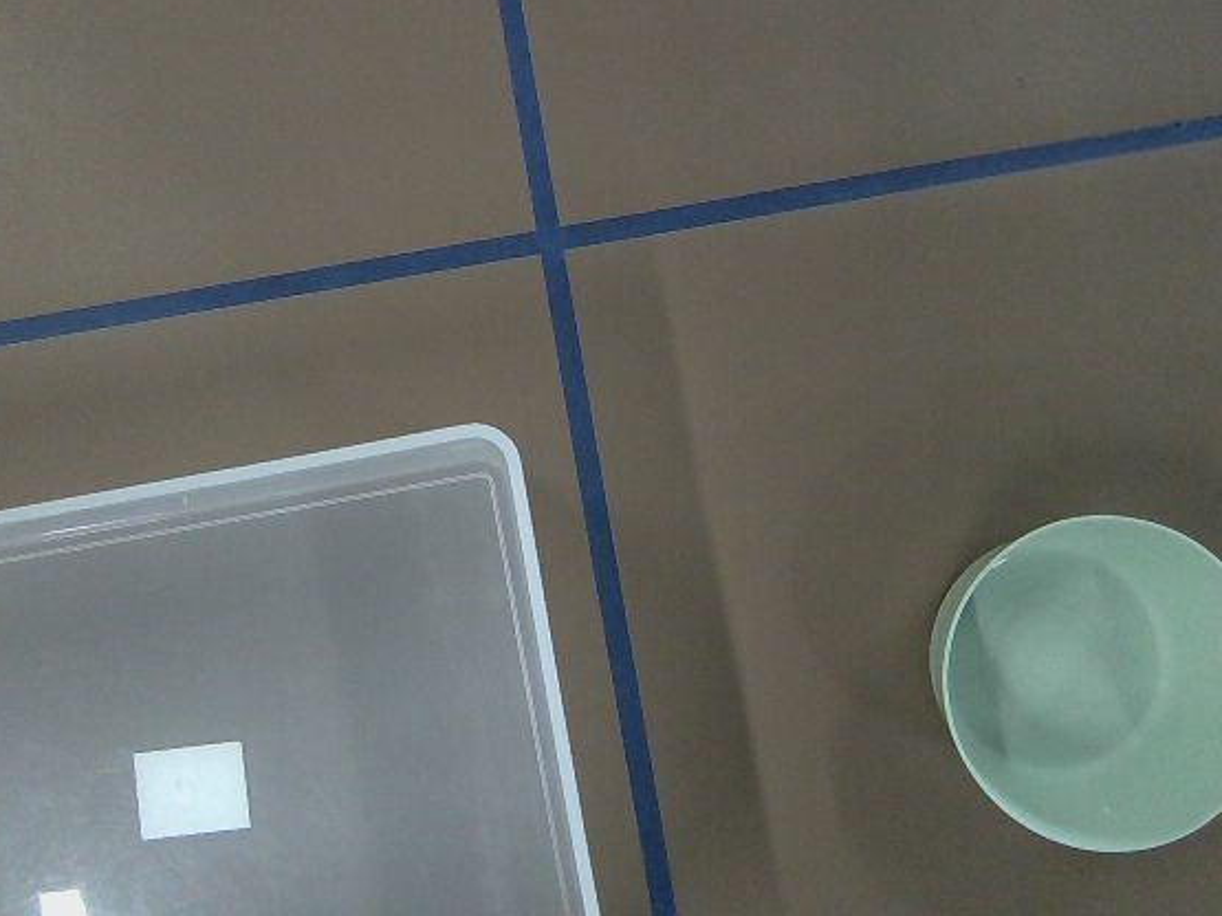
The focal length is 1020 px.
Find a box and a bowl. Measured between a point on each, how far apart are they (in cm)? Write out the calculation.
Box: at (190, 696), depth ≈ 41.7 cm
Bowl: at (1088, 679), depth ≈ 40.8 cm
Offset in the image plane ≈ 36.1 cm
Depth offset = 41.7 − 40.8 = 0.9 cm
Total distance = √(offset in the image plane² + depth offset²) = √(36.1² + 0.9²) = 36.1 cm
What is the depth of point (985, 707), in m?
0.408
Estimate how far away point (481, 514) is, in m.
0.419
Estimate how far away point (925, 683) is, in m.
0.411
